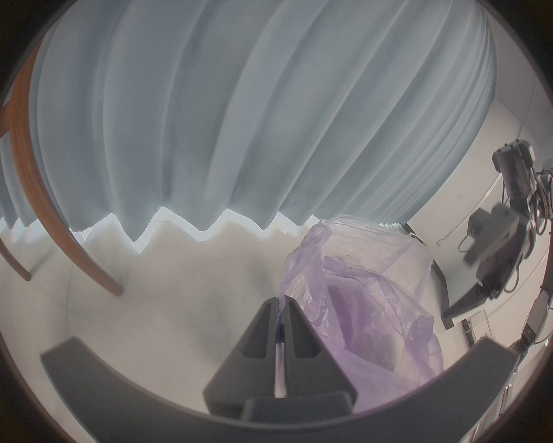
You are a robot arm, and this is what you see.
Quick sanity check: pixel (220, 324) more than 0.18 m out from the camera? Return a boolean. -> True
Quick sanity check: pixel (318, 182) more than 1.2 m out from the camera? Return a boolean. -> False
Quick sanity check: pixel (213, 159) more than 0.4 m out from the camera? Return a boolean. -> False
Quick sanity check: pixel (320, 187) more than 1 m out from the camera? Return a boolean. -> False
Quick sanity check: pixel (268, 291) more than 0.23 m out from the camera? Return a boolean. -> True
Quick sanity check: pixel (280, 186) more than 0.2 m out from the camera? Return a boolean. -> True
